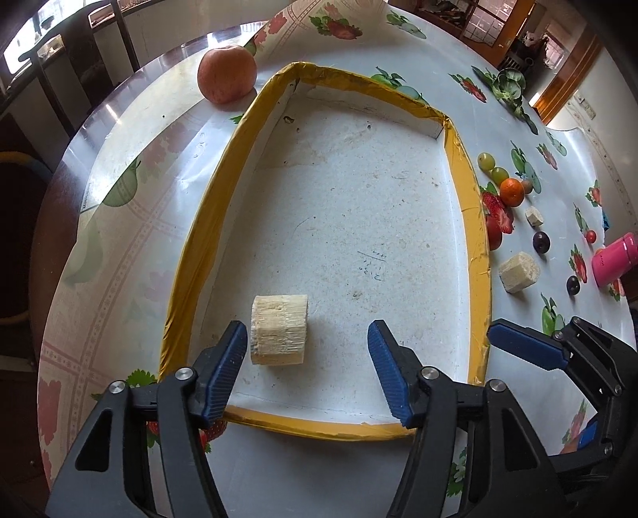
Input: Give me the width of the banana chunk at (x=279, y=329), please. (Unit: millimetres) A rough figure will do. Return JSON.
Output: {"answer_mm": 27}
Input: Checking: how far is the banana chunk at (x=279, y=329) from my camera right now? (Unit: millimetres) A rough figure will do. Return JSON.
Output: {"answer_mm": 115}
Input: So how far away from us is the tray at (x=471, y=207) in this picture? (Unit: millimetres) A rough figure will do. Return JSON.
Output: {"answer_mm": 169}
